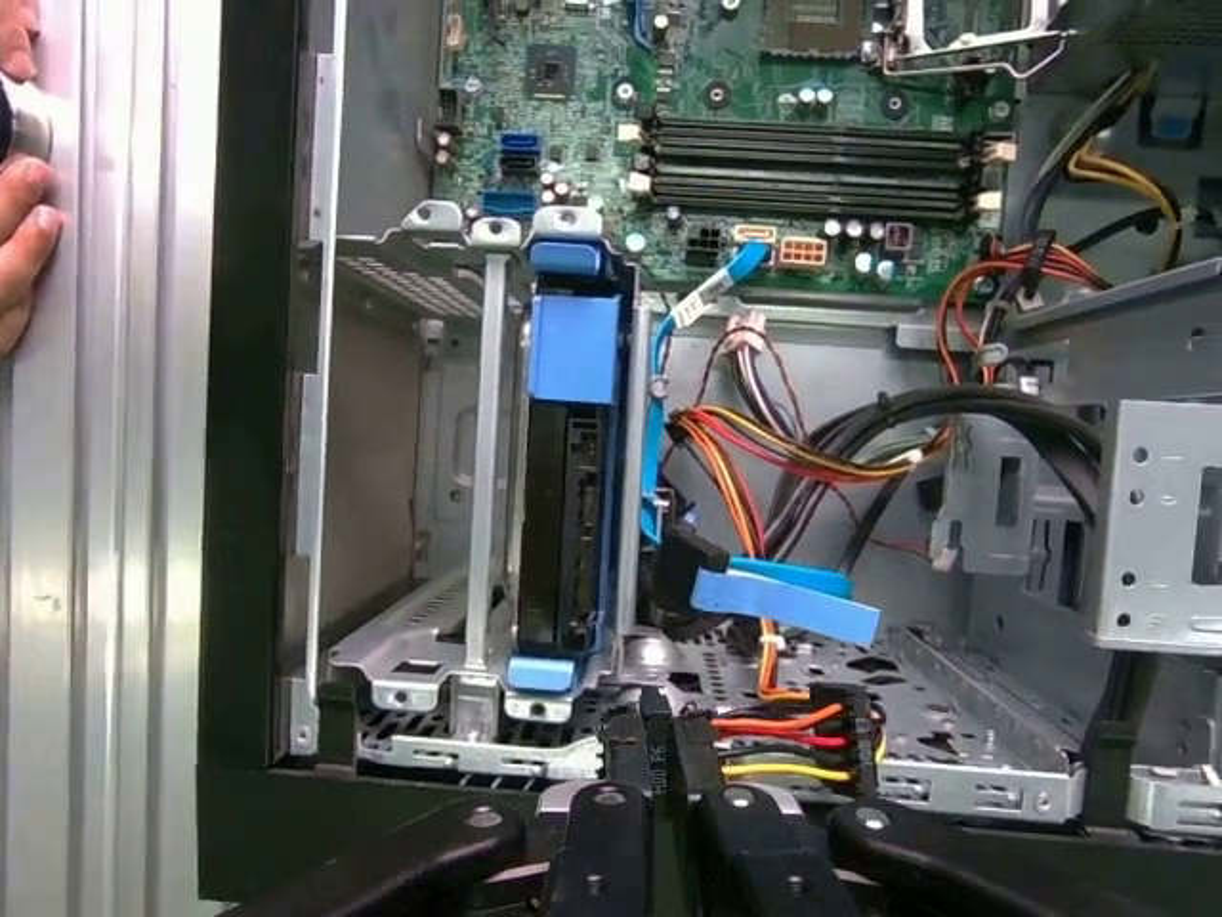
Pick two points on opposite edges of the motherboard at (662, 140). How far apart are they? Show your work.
Real size ≈ 23.4 cm
Edges: (434, 132), (1005, 153)
Size in the image = √((1005 − 434)² + (153 − 132)²) = 571 px
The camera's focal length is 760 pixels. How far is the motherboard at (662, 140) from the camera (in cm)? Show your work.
Depth = focal length × real size ÷ size in the image = 760 × 23.4 ÷ 571 = 31.1 cm
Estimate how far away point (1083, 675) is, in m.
0.245
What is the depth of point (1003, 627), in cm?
30.1
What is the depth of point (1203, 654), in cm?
18.1
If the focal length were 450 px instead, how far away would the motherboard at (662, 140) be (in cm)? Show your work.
Depth = focal length × real size ÷ size in the image = 450 × 23.4 ÷ 571 = 18.4 cm
